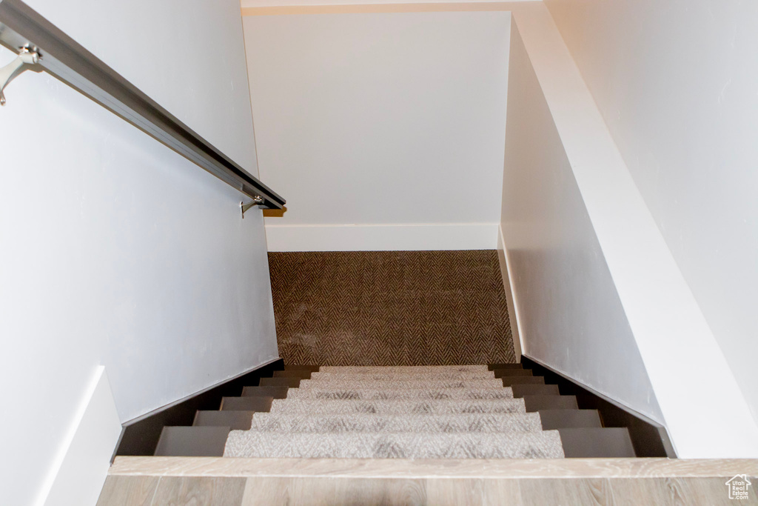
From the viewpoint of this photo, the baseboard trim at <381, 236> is 3.30 m away.
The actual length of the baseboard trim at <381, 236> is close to 0.97 m.
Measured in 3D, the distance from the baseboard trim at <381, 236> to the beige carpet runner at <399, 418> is 1.73 m.
